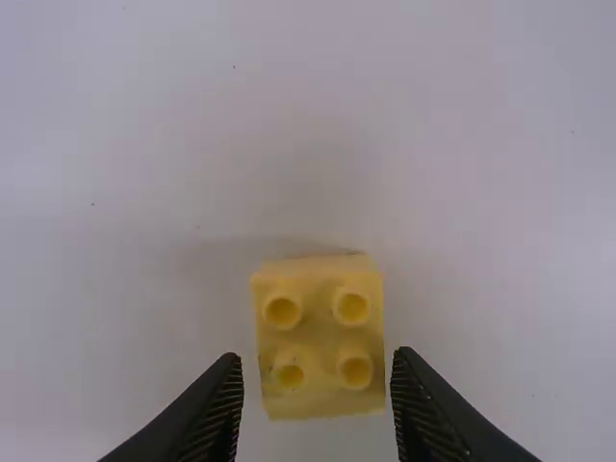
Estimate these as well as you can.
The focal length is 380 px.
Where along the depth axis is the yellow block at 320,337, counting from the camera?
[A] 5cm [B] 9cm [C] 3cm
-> [B] 9cm
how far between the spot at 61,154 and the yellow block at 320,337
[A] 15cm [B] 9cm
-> [B] 9cm
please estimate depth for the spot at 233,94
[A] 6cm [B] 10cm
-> [B] 10cm
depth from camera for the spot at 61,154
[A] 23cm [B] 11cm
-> [B] 11cm
